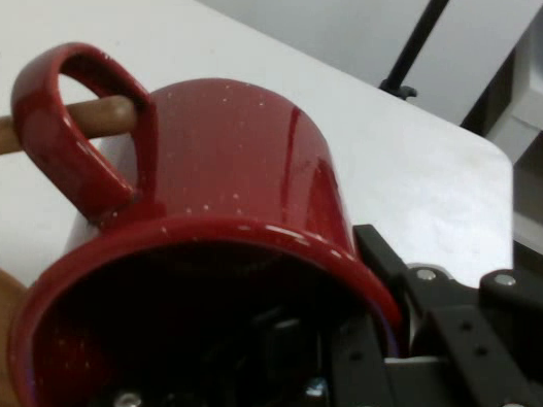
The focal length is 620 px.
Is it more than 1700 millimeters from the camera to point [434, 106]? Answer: No.
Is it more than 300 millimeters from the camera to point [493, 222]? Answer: Yes.
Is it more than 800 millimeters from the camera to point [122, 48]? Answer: No.
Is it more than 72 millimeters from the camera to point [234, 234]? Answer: Yes.
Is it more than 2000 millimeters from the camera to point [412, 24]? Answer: No.
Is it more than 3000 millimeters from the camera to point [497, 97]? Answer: No.
